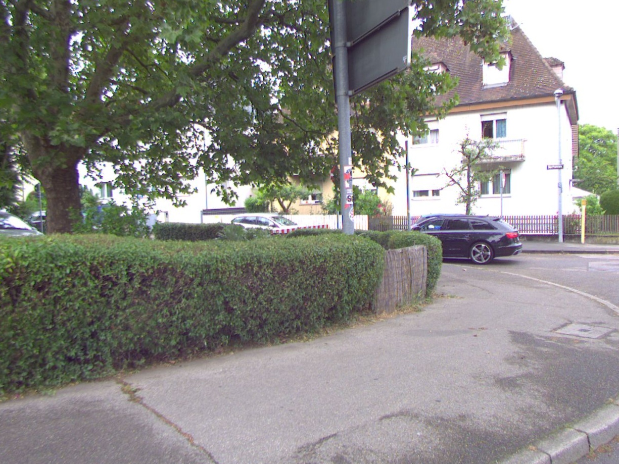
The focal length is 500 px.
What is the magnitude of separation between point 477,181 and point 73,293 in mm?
25479

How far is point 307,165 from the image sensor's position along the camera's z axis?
37.3 feet

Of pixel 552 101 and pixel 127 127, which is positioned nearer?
pixel 127 127

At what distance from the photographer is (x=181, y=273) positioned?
4.36 metres

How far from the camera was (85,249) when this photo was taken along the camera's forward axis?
371 cm

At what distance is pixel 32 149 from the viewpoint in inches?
362

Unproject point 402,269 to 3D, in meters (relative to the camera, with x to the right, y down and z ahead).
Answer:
(1.33, 0.52, 7.22)

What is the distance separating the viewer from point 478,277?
1073cm

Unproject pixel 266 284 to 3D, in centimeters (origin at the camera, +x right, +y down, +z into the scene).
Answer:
(-43, 50, 499)

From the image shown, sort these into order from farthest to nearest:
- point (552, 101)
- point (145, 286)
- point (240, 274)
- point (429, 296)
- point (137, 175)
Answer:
point (552, 101)
point (137, 175)
point (429, 296)
point (240, 274)
point (145, 286)

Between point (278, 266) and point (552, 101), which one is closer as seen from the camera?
point (278, 266)

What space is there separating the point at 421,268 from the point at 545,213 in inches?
803

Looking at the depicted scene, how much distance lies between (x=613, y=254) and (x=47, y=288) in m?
18.7

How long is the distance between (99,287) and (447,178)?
2546 centimetres

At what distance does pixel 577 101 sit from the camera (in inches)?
1012

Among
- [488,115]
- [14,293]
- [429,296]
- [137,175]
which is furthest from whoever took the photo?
[488,115]

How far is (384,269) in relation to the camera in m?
6.84

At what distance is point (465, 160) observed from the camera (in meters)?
25.9

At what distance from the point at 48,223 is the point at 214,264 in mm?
6151

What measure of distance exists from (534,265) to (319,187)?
705cm

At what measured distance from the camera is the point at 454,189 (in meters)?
27.3

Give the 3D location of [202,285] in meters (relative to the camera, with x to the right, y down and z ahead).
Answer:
(-0.95, 0.45, 4.45)

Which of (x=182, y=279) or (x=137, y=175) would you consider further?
(x=137, y=175)
